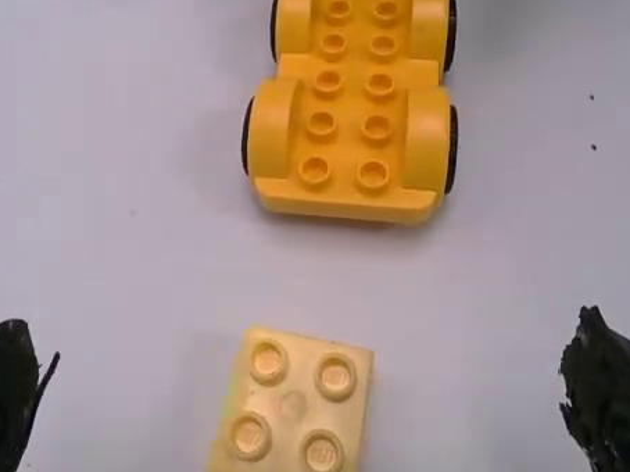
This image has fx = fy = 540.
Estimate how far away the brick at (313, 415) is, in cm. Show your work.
Physical size ~ 3.2 cm
Endpoints: (224, 404), (364, 422)
Size in pixels = sqrt((364 - 224)**2 + (422 - 404)**2) = 141 px
Depth = focal length * physical size / size in pixels = 540 * 3.2 / 141 = 12.3 cm
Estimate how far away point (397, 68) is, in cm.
17.2
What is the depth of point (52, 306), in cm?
16.1
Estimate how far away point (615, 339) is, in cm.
8.3
